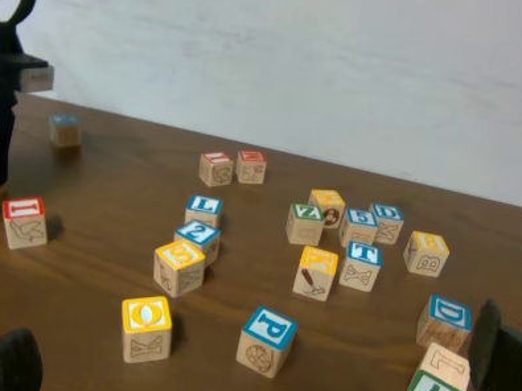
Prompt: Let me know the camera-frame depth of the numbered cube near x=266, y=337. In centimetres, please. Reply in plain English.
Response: The numbered cube near x=266, y=337 sits 27.8 centimetres from the camera.

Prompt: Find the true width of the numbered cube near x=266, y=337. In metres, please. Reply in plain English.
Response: Measured across, the numbered cube near x=266, y=337 comes to 0.033 metres.

